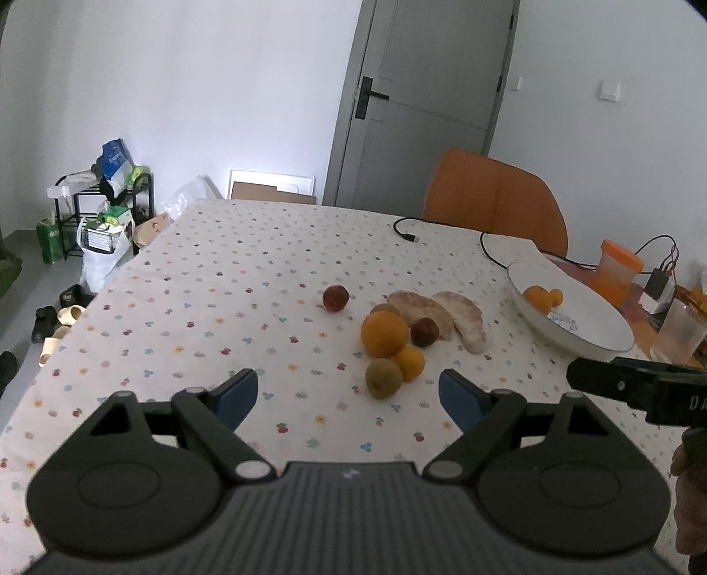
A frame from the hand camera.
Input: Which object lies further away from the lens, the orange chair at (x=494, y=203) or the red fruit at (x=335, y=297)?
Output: I think the orange chair.
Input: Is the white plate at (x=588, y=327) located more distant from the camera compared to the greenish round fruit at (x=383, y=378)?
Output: Yes
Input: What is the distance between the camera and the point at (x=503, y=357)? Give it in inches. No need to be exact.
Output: Somewhere near 11 in.
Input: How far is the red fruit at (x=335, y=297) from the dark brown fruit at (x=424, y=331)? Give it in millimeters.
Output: approx 84 mm
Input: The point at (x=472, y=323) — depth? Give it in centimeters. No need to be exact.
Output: Close to 30 cm.
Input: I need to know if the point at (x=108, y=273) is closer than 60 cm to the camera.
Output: No
